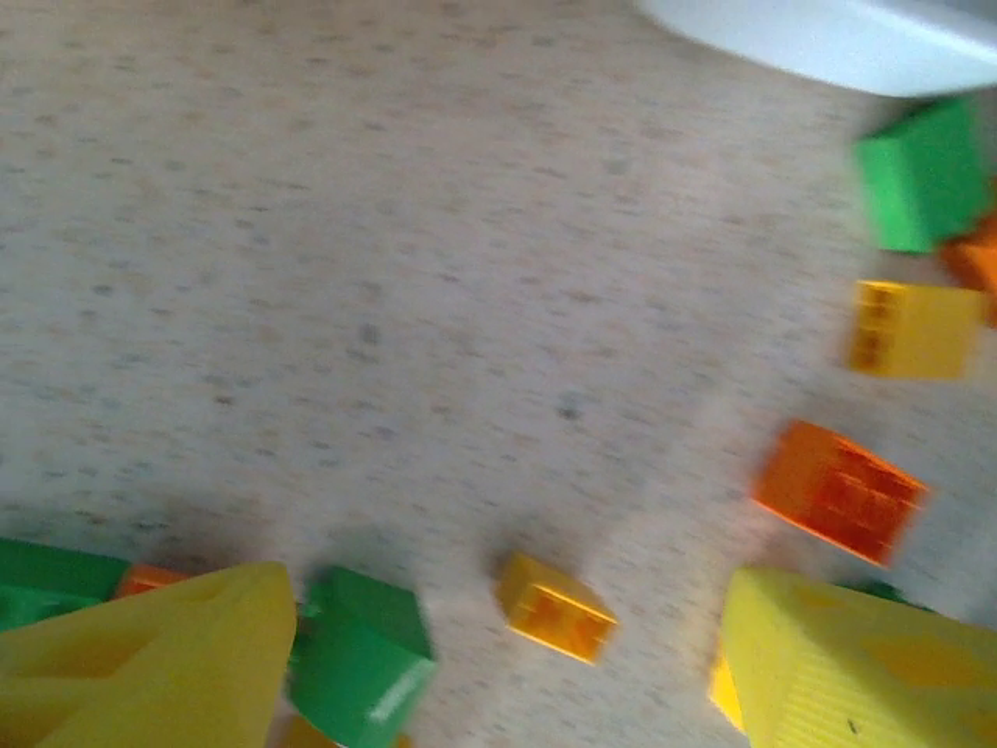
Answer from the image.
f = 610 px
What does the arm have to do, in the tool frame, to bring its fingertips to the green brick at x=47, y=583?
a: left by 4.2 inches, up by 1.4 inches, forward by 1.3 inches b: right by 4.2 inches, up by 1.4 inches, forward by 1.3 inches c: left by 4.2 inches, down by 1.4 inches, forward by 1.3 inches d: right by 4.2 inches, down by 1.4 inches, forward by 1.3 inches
c
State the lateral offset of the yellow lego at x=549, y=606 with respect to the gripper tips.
Right by 0.5 inches
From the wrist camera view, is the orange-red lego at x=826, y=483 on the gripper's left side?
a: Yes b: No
b
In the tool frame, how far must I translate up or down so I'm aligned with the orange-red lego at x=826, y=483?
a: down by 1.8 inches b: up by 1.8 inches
a
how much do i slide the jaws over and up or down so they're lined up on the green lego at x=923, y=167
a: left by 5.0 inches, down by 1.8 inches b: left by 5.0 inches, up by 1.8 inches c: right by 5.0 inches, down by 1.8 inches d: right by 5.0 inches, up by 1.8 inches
d
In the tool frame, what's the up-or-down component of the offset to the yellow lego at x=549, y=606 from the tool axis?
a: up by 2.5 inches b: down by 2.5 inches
b
